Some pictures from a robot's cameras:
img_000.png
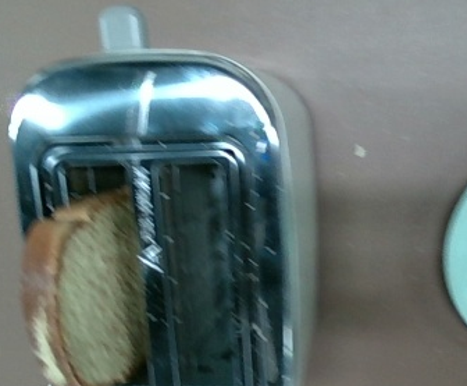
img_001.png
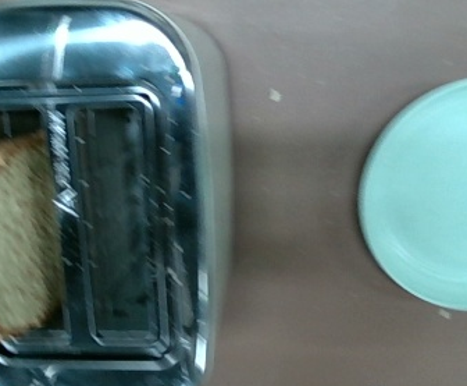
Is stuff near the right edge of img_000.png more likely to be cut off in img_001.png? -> no
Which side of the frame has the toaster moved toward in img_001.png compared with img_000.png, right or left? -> left
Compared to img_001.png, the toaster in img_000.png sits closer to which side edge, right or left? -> right
